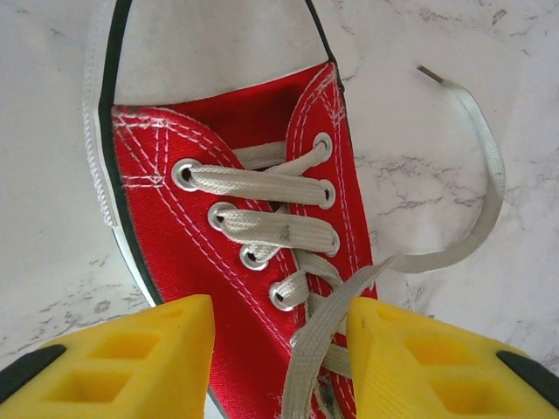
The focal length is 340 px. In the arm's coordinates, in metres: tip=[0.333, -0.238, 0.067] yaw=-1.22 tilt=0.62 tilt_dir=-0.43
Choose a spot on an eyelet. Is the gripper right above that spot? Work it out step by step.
Eyelet: at (181, 169)
Where the gripper would land: (260, 296)
Error right in the image ≈ -0.023 m
Error up in the image ≈ 0.041 m
Image right, in the arm's axes = (cos(yaw), sin(yaw)) = (cos(-1.22), sin(-1.22)) = (0.344, -0.939)
Image up, in the arm's axes = (-sin(yaw), cos(yaw)) = (0.939, 0.344)
Move = error right × image right + error up × image up = -0.023 × (0.344, -0.939) + 0.041 × (0.939, 0.344) = (0.031, 0.036) m
New position = tip + move = (0.333, -0.238) + (0.031, 0.036) = (0.364, -0.202) m
Distance to move = √(0.031² + 0.036²) = 0.048 m
Lined up (within 0.02 m)? 0.048 ≥ 0.02, so no
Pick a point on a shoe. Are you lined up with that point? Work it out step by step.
Shoe: at (218, 141)
Where the gripper would land: (260, 296)
Error right in the image ≈ -0.013 m
Error up in the image ≈ 0.048 m
Image right, in the arm's axes = (cos(yaw), sin(yaw)) = (cos(-1.22), sin(-1.22)) = (0.344, -0.939)
Image up, in the arm's axes = (-sin(yaw), cos(yaw)) = (0.939, 0.344)
Move = error right × image right + error up × image up = -0.013 × (0.344, -0.939) + 0.048 × (0.939, 0.344) = (0.041, 0.029) m
New position = tip + move = (0.333, -0.238) + (0.041, 0.029) = (0.374, -0.209) m
Distance to move = √(0.041² + 0.029²) = 0.050 m
Lined up (within 0.02 m)? 0.050 ≥ 0.02, so no
